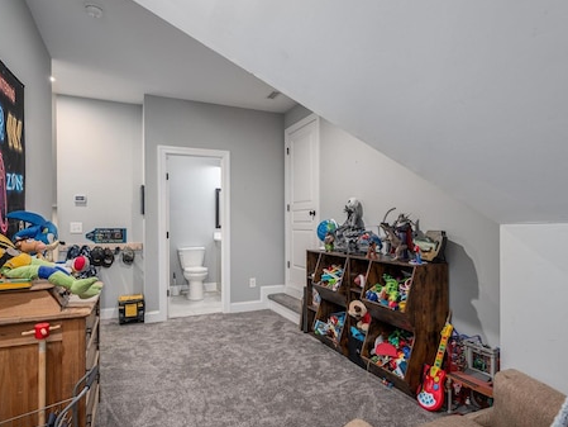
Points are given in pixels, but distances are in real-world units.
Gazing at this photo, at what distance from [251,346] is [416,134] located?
258cm

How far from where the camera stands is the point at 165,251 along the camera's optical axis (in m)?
4.29

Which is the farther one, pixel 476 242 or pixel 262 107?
pixel 262 107

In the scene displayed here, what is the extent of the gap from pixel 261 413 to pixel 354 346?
1092 mm

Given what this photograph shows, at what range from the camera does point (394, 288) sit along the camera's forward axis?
2.49 m

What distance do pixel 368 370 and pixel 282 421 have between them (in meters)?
0.96

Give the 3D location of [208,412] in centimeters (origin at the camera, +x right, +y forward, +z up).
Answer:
(-48, 210, -126)

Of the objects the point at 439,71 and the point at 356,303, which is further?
the point at 356,303

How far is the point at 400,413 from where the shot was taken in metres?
2.03

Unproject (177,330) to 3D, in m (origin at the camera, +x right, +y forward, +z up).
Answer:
(-1.21, 3.83, -1.34)

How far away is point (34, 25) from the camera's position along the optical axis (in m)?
2.83

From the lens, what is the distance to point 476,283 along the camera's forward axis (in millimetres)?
2242

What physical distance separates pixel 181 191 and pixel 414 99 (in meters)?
5.24

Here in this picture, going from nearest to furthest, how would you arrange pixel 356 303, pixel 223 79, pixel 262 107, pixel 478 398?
1. pixel 478 398
2. pixel 356 303
3. pixel 223 79
4. pixel 262 107

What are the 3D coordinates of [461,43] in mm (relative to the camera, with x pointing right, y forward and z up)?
(532, 1010, 506)

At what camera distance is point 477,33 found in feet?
3.15

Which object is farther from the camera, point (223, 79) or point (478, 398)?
point (223, 79)

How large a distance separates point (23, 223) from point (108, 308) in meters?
2.46

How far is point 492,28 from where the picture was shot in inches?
36.5

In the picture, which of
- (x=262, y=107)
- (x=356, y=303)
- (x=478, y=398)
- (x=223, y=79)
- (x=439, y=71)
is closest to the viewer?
(x=439, y=71)

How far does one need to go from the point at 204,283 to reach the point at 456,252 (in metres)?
4.75

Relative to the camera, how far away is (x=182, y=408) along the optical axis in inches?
84.7

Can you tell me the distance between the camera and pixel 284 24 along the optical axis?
144cm
